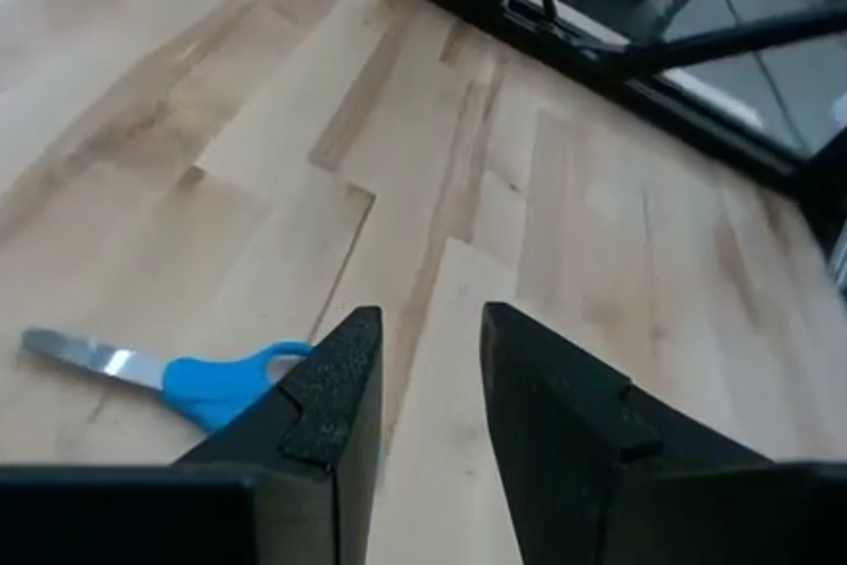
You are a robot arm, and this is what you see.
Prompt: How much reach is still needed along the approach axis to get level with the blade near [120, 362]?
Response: 92 mm.

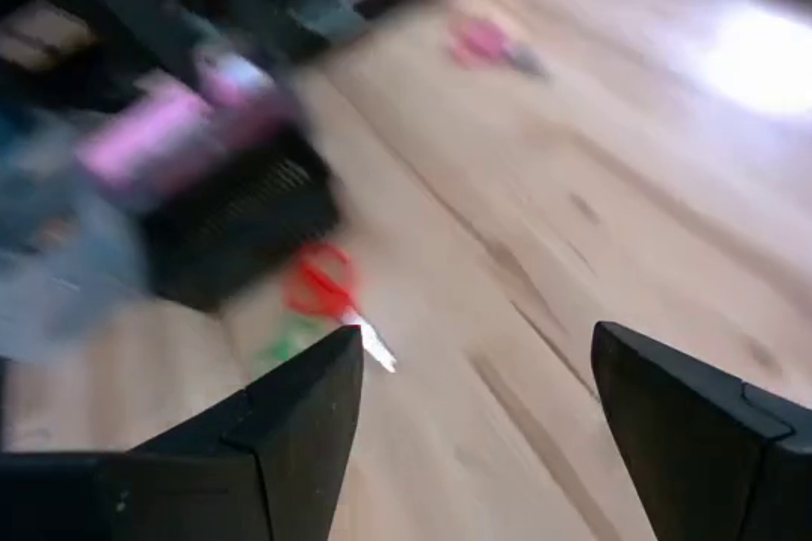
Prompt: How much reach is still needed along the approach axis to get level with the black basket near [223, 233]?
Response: 320 mm.

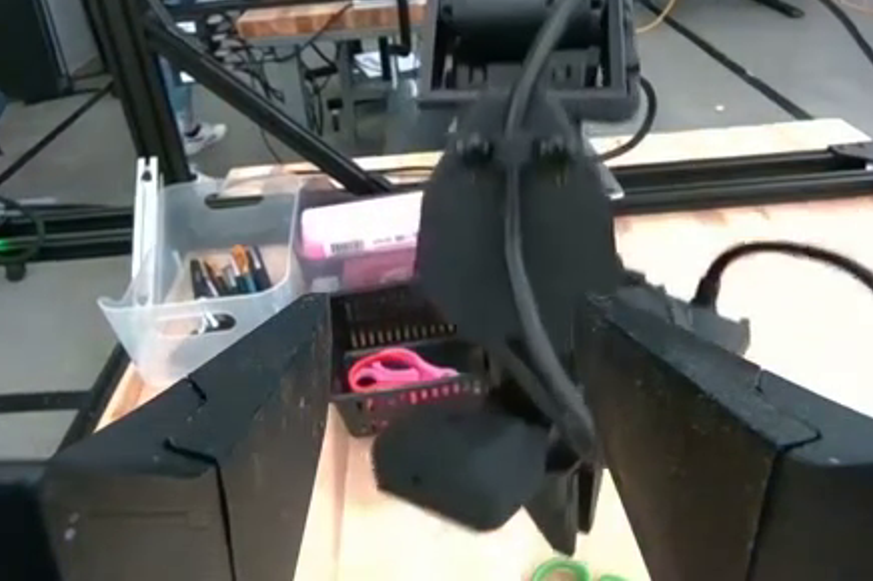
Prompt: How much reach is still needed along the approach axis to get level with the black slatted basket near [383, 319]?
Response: 347 mm.

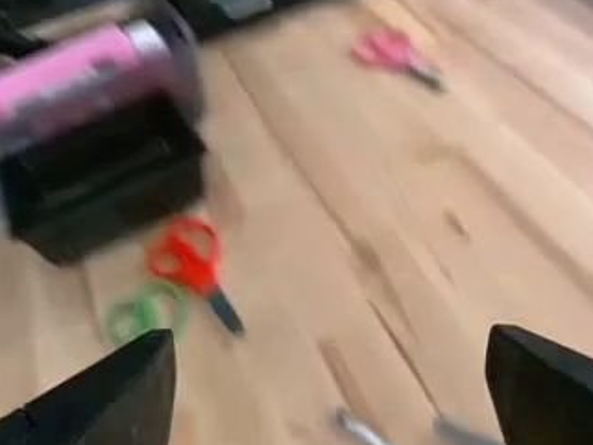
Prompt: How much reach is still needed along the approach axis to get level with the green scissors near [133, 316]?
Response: 285 mm.

